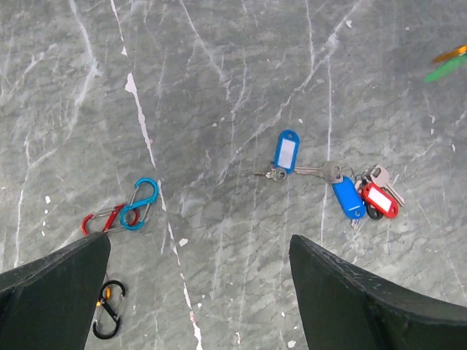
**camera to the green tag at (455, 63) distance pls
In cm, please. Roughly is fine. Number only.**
39

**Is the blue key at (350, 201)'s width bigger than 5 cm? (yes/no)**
no

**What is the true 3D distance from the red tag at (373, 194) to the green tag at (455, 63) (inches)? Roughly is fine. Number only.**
8

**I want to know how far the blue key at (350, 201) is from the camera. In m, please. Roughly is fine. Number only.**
0.34

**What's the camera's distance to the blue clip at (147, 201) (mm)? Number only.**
306

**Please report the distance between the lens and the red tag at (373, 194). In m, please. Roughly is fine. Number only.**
0.34

